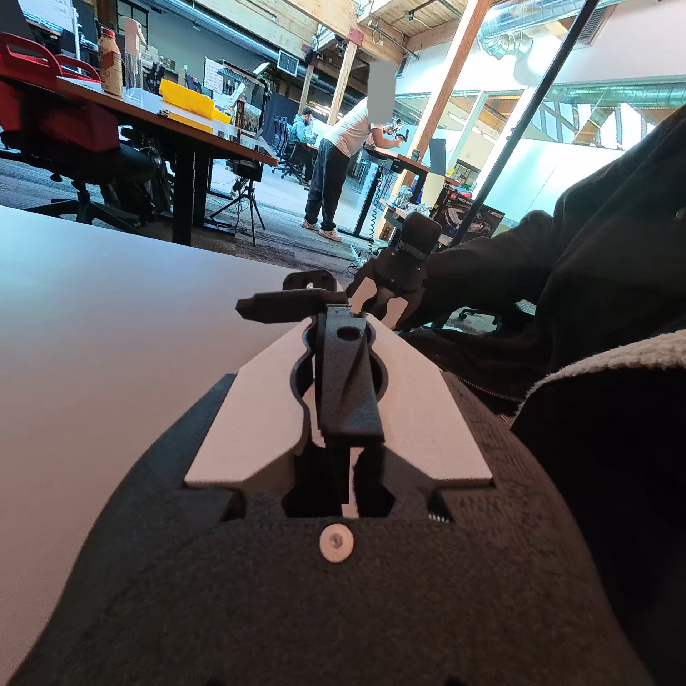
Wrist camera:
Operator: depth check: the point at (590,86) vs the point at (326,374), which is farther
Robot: The farther one is the point at (590,86).
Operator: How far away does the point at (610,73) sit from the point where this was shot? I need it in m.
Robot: It's about 2.89 m away.
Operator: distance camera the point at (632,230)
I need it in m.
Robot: Close to 0.30 m.
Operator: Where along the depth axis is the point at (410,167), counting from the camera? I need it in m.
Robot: 2.68 m or so.
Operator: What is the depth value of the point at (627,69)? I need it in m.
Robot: It's 2.77 m away.
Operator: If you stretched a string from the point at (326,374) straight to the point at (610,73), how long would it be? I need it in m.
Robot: Close to 4.75 m.
